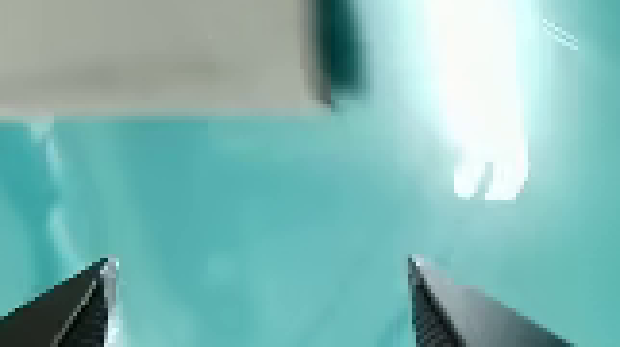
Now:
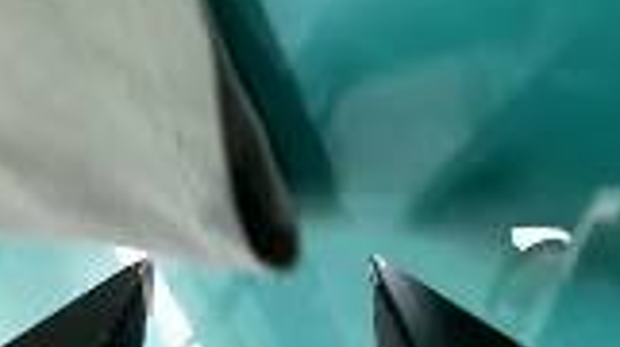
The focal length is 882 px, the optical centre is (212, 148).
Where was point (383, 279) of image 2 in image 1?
on the gripper
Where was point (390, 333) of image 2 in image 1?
on the gripper
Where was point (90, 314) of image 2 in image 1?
on the gripper
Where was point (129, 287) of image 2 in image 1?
on the gripper
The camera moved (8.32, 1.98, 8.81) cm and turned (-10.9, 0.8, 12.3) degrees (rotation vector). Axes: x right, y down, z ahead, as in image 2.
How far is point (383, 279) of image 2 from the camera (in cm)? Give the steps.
In image 1: it moves with the camera, so can't triangulate
Depth ≈ 15.4 cm
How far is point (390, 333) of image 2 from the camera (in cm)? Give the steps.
In image 1: it moves with the camera, so can't triangulate
Depth ≈ 14.8 cm
